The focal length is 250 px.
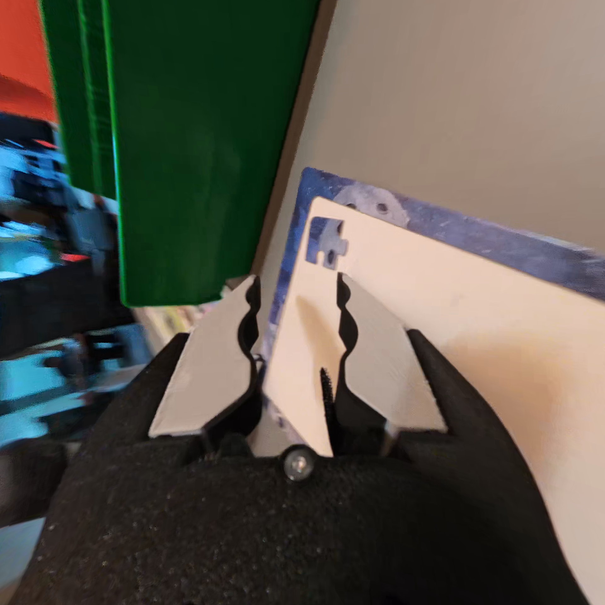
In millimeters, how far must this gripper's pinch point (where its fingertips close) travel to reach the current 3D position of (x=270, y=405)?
154

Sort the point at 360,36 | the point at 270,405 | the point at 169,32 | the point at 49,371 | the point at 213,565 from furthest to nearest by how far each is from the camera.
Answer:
the point at 49,371 → the point at 270,405 → the point at 360,36 → the point at 169,32 → the point at 213,565

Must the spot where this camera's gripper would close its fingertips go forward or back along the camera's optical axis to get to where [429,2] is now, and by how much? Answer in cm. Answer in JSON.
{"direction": "back", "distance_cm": 4.6}

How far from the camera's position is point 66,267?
109.8cm

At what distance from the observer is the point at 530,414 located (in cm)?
10.7

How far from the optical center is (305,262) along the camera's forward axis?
0.183 meters

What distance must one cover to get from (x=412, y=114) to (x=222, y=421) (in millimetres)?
148

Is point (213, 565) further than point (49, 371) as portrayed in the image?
No

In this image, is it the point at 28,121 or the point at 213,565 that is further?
the point at 28,121

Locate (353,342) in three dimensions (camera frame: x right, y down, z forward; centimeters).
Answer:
(1.9, 1.5, 9.6)

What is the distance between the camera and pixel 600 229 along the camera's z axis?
0.278ft

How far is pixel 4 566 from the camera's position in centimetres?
332.6

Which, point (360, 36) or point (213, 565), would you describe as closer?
point (213, 565)

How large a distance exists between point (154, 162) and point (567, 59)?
6.57 inches

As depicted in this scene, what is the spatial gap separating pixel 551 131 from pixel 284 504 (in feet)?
0.454

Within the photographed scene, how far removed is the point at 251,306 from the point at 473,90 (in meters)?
0.124

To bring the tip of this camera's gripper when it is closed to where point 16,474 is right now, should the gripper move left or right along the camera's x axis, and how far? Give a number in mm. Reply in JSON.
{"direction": "left", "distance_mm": 163}

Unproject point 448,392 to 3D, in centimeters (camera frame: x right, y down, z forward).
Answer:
(4.1, 2.5, 7.1)

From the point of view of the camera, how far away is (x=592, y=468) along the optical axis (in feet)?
0.316

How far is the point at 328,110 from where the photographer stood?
14.9cm

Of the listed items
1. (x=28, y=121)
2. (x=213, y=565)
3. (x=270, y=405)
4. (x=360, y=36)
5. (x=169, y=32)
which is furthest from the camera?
(x=28, y=121)

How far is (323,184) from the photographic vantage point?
0.525 feet

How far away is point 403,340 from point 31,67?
1.455 ft

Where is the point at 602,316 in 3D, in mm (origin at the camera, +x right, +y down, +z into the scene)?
(104, 5, 88)

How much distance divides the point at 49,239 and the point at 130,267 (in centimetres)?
465.4

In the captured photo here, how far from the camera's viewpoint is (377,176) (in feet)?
0.445

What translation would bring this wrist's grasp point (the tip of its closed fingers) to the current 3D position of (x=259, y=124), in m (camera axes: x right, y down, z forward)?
(-0.026, -0.094, 0.004)
